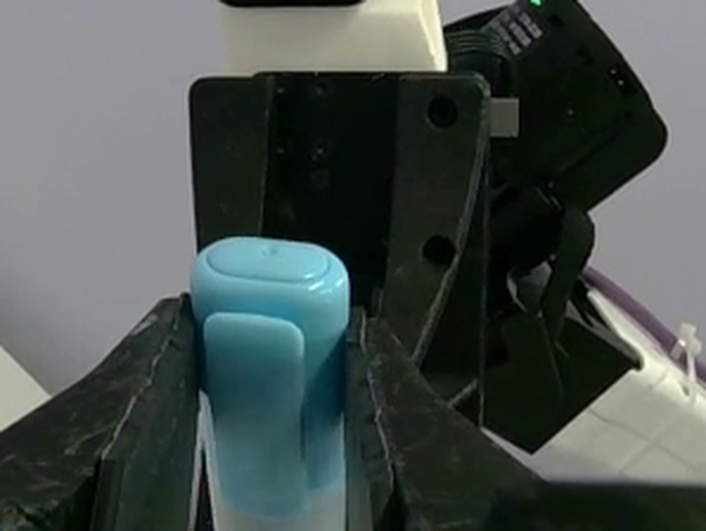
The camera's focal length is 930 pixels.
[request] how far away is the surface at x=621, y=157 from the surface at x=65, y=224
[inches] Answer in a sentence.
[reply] Between the surface at x=65, y=224 and the surface at x=621, y=157, the distance is 24.1in.
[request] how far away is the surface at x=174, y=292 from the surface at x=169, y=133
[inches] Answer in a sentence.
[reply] Between the surface at x=169, y=133 and the surface at x=174, y=292, the distance is 5.5in.
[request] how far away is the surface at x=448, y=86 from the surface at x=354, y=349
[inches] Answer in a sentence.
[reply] Between the surface at x=354, y=349 and the surface at x=448, y=86, the distance is 4.1in.
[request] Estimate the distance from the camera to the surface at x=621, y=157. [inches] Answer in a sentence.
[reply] From the look of it, the surface at x=621, y=157 is 12.2in from the camera.
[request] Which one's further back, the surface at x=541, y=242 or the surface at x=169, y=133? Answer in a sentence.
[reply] In this photo, of the surface at x=541, y=242 and the surface at x=169, y=133, the more distant one is the surface at x=169, y=133.
